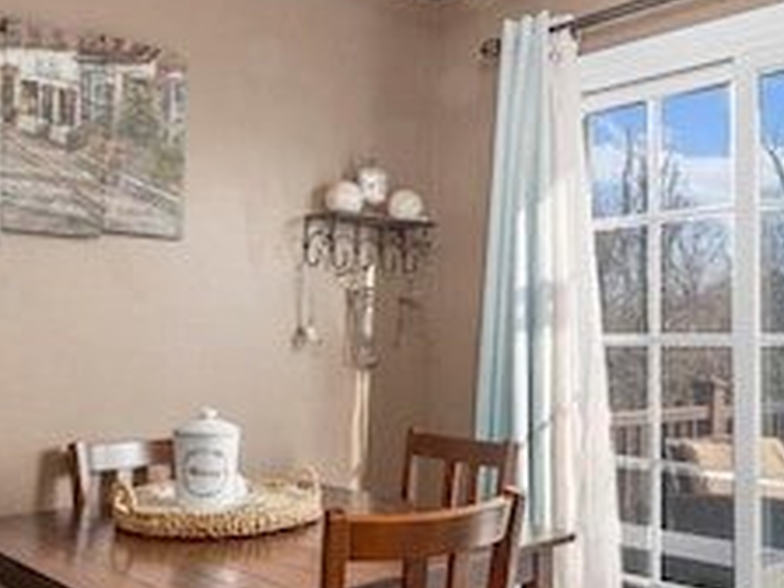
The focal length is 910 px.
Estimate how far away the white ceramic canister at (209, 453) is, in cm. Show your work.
Endpoints: (209, 408), (209, 511)
Real size: about 23.7 cm
Apparent size = 511 - 408 = 103 px
Depth = focal length * real size / apparent size = 910 * 23.7 / 103 = 209.4 cm
